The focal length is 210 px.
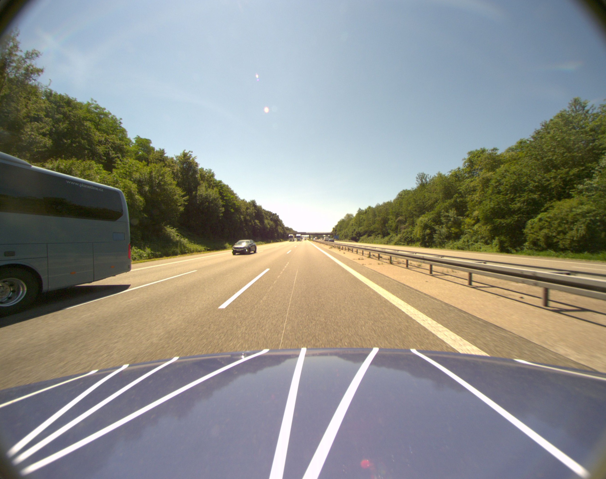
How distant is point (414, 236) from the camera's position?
180ft

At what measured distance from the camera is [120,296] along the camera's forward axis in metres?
6.56

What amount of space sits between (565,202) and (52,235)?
36.7 meters

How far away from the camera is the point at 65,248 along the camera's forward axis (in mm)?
5673

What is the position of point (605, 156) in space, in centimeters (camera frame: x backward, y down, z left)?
(-2142, -854, -3033)

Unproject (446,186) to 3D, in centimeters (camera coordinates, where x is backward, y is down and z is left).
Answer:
(-4701, -1216, -3140)

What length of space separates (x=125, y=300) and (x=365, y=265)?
10746 millimetres

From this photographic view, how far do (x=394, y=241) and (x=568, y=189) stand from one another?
125 ft

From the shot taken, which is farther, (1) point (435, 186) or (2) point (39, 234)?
(1) point (435, 186)

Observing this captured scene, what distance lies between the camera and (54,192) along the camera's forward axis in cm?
555

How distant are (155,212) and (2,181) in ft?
78.2

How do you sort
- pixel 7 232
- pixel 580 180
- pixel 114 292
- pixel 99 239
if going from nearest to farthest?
pixel 7 232
pixel 99 239
pixel 114 292
pixel 580 180

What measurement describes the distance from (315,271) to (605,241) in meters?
26.8

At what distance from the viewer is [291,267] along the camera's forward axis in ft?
40.6

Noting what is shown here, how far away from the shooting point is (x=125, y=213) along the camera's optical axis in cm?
762

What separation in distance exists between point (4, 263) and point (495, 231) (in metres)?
40.9

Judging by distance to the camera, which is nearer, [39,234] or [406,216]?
[39,234]

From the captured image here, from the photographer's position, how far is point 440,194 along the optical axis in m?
46.5

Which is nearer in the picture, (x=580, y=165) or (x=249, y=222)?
(x=580, y=165)

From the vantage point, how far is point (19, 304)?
16.4 feet

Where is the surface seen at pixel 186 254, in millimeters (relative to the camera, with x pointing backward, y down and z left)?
(-25849, 1505, 14333)

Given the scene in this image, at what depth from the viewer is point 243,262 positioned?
50.4 feet

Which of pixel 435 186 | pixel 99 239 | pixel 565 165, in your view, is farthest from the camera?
pixel 435 186
